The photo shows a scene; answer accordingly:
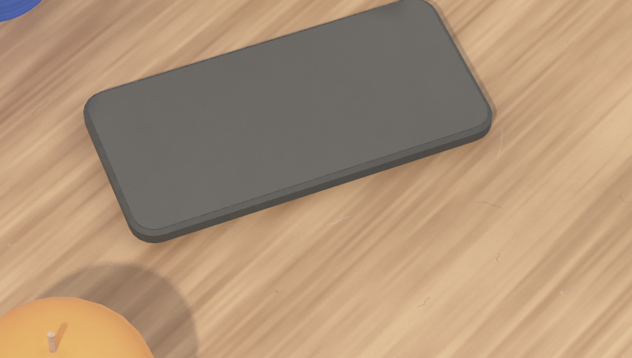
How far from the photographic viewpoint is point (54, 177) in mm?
855

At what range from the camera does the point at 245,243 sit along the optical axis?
0.839 m

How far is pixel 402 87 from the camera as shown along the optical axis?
2.864 feet

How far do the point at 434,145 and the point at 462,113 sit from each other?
0.061 feet

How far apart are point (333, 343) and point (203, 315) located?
5.0 cm

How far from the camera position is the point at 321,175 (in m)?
0.848

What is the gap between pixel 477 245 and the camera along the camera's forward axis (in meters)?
0.840

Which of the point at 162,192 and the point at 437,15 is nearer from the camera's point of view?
the point at 162,192

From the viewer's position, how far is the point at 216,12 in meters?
0.904

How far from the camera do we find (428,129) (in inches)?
33.92

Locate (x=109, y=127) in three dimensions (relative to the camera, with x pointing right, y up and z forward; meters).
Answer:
(-0.081, 0.020, 0.859)

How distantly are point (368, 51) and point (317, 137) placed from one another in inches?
1.87

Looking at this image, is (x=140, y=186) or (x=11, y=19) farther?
(x=11, y=19)

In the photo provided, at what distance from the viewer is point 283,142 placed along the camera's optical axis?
0.857 m

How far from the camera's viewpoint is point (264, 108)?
0.866 m

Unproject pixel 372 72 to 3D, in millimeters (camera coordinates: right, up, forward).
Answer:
(22, 42, 877)

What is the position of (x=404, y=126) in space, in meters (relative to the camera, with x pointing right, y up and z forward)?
(0.035, 0.021, 0.862)

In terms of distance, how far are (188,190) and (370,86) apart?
87 millimetres

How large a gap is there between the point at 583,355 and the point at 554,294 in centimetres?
2.8
